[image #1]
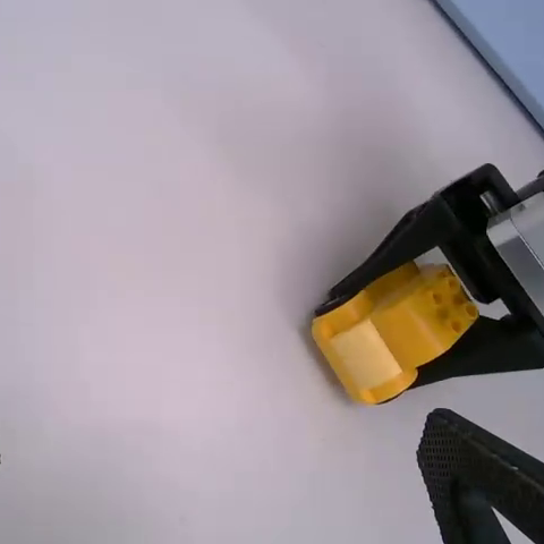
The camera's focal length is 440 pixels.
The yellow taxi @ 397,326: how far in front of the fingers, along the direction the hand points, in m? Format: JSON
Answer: {"value_m": 0.117}
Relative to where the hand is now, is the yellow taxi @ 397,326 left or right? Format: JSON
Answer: {"value": "right"}
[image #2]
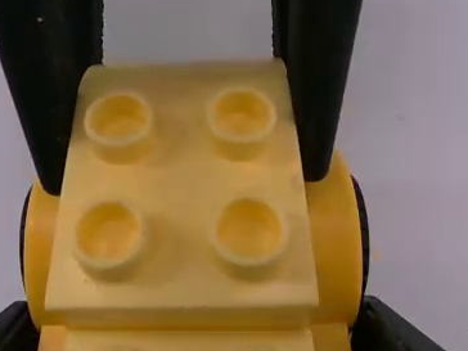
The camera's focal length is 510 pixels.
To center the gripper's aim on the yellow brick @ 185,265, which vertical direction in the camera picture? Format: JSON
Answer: {"value": "up"}
